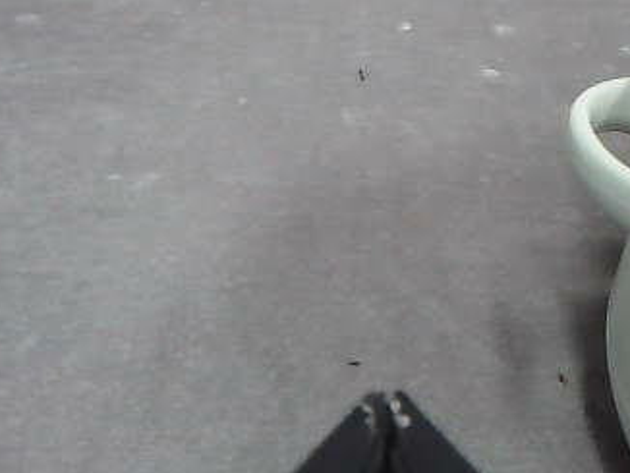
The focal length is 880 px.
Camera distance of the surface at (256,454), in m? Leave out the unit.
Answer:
0.274
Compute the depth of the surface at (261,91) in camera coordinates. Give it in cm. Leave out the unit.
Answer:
48.7
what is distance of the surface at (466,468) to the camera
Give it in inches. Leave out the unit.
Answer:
4.1
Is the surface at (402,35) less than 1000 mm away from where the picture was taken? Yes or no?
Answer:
yes
